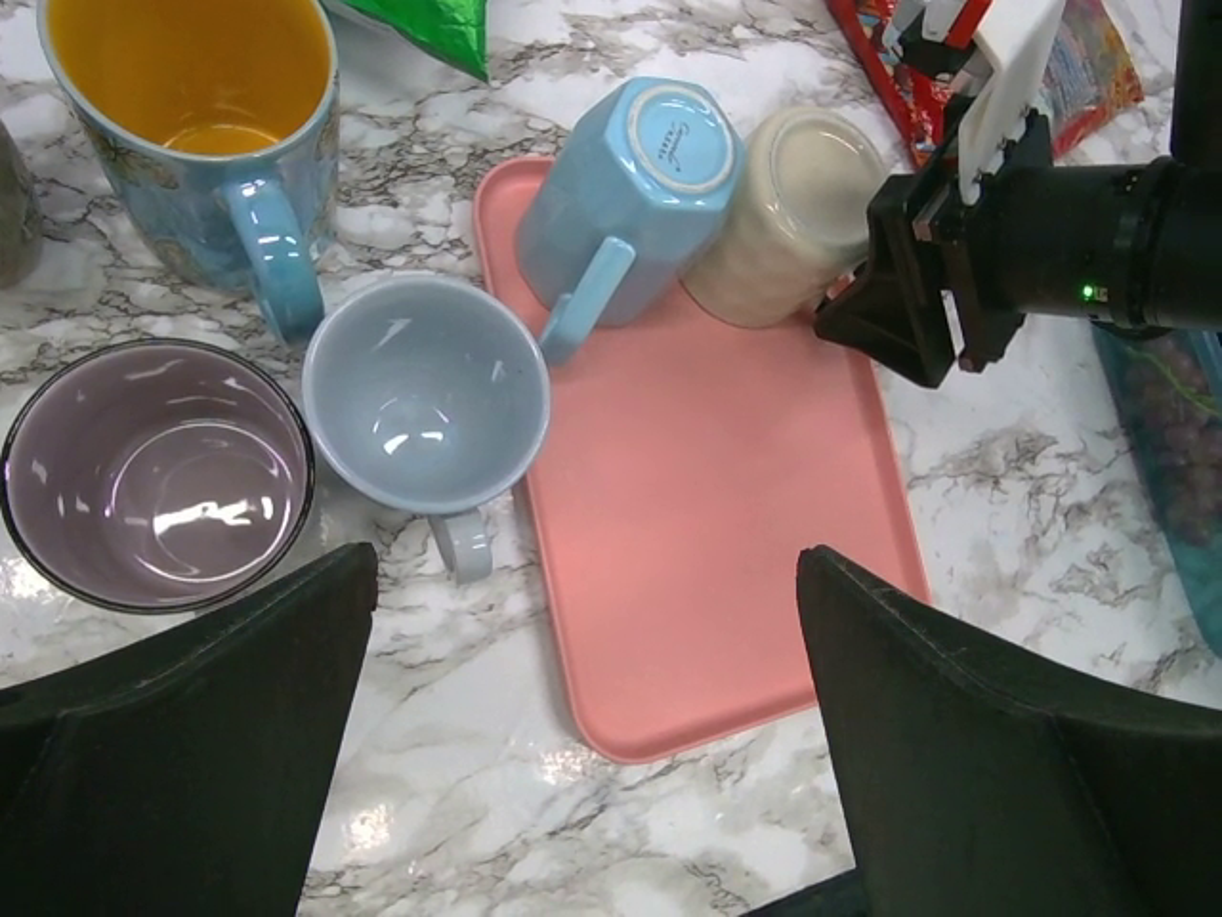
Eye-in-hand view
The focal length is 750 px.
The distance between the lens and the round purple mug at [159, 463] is 30.6 centimetres.
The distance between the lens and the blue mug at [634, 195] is 29.4 centimetres.
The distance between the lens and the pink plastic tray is 40.5 centimetres.
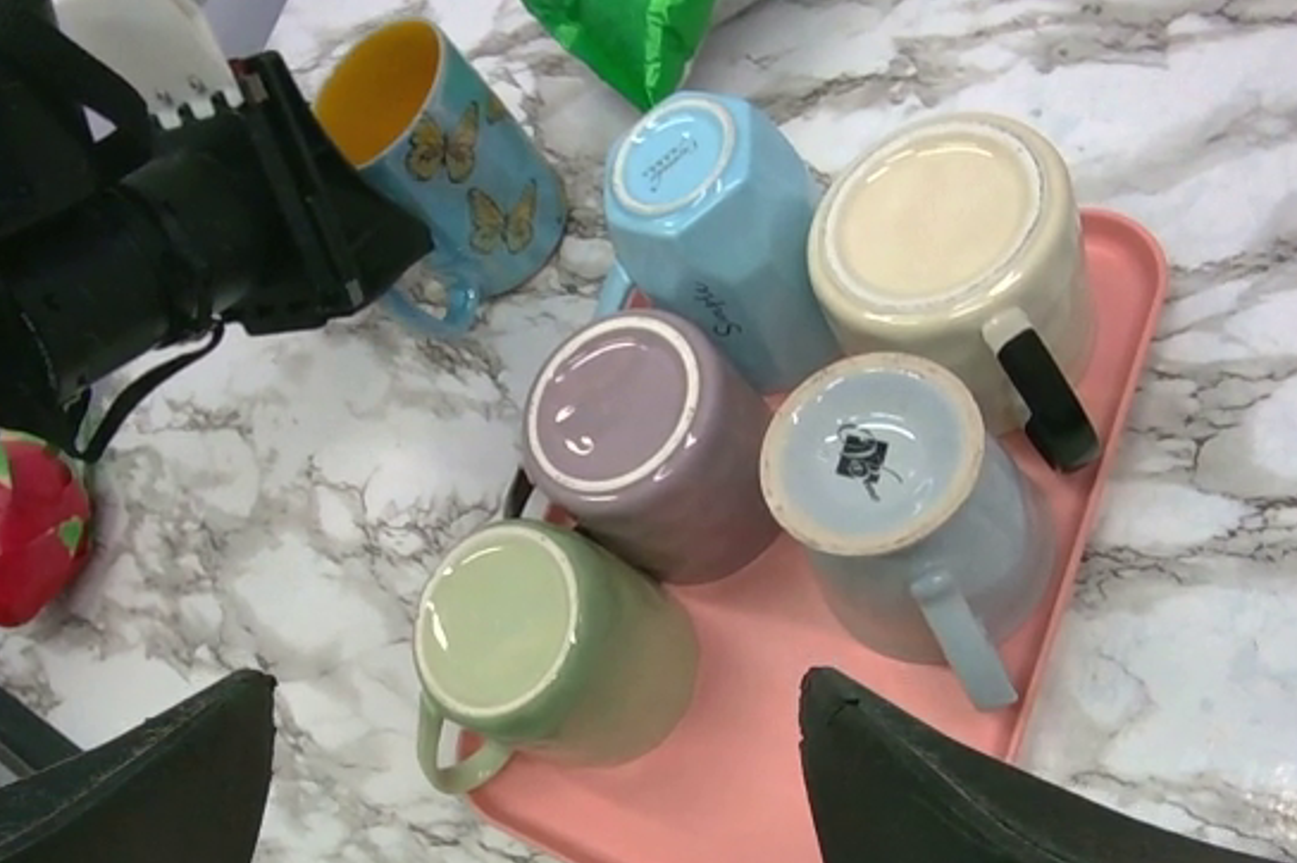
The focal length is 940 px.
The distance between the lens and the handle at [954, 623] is 28.7 centimetres.
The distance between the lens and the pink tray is 36.9 centimetres.
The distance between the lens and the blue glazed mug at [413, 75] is 44.7 centimetres.
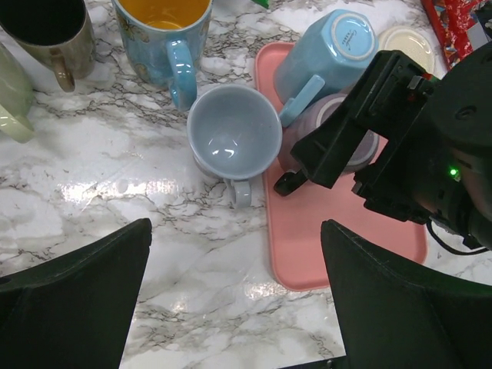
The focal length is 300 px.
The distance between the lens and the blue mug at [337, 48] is 27.9 centimetres.
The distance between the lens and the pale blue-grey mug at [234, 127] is 31.3 centimetres.
